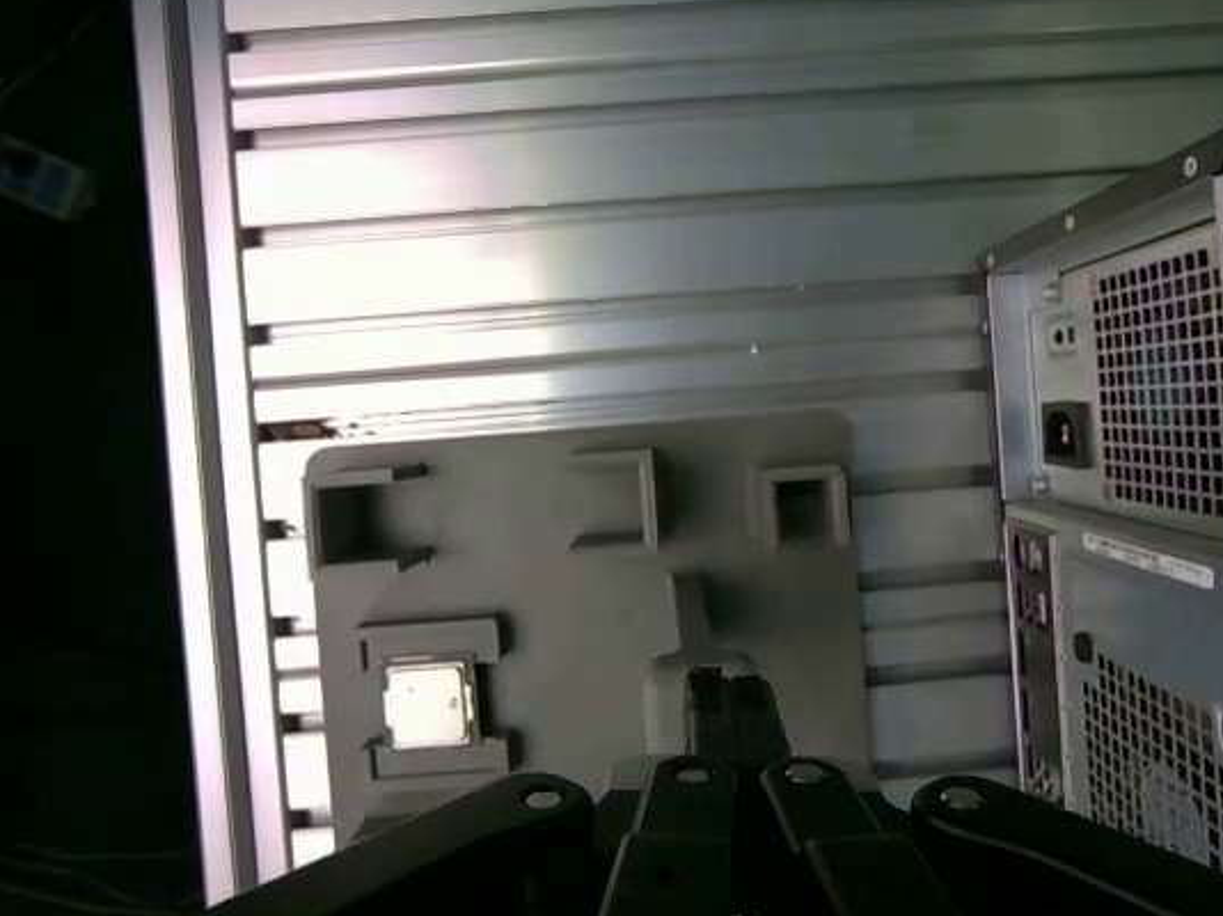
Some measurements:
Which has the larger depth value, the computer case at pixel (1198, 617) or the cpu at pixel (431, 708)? I'd go with the cpu.
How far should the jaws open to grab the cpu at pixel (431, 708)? About 3.6 cm.
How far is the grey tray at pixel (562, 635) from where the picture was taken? Looks like 36.6 cm.
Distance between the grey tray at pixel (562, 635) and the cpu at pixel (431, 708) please Best guess: 5.7 cm.
